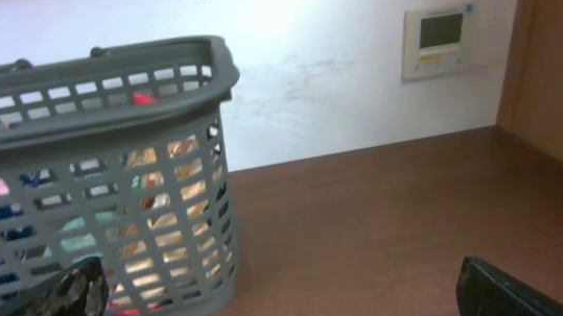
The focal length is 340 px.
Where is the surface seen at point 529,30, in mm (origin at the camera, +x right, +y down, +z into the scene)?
(459, -236, 613)

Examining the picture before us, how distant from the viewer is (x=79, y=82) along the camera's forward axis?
47.0 cm

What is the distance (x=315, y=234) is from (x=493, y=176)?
33.0cm

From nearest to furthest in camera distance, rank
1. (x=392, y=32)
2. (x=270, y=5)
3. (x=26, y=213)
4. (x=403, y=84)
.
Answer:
1. (x=26, y=213)
2. (x=270, y=5)
3. (x=392, y=32)
4. (x=403, y=84)

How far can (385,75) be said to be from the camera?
640 millimetres

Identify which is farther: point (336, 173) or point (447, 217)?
point (336, 173)

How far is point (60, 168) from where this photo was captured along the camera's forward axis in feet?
0.83

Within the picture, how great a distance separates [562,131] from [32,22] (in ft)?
2.94

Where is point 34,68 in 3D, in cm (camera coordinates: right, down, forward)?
(-33.2, -12.1, 45.3)

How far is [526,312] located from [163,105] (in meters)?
0.22

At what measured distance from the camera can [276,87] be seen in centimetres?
62.2

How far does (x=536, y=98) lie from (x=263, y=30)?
0.52m

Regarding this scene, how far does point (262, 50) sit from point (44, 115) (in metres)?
0.35

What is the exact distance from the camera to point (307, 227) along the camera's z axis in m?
0.52

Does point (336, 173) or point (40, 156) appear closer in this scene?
point (40, 156)

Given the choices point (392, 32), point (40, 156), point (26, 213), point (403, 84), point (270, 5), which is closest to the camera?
point (40, 156)

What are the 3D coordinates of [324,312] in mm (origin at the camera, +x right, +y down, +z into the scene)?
(50, 179, 395)

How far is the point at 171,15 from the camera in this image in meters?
0.54

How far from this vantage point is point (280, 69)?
0.61 m

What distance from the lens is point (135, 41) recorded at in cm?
55.2

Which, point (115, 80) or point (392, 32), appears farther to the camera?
point (392, 32)

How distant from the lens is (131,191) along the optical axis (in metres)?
0.28

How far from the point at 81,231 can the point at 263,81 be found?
0.40 m
